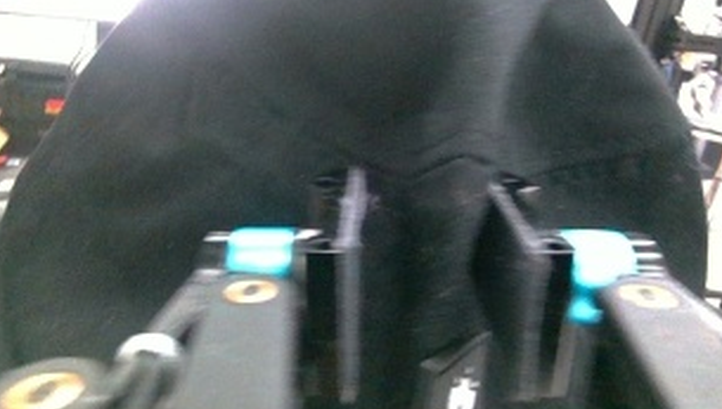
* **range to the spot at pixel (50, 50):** 246 centimeters
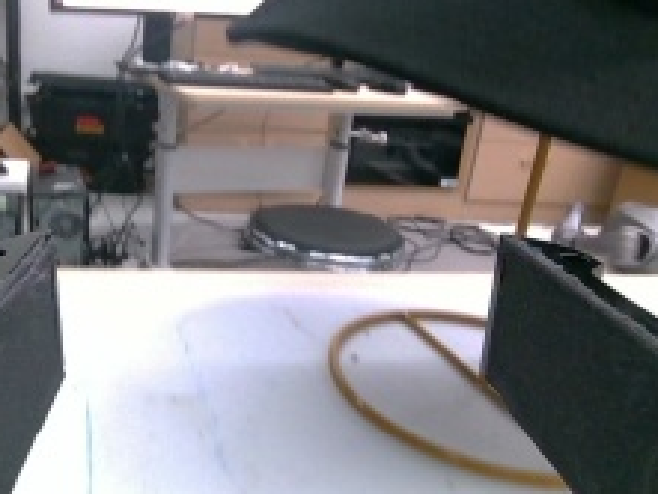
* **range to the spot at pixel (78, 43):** 273 centimeters
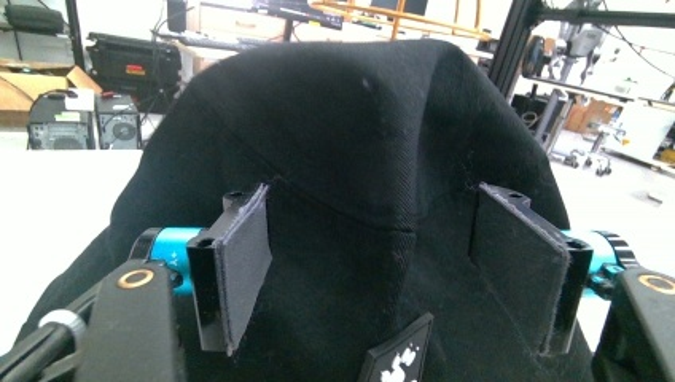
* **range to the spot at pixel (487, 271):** 10 centimeters
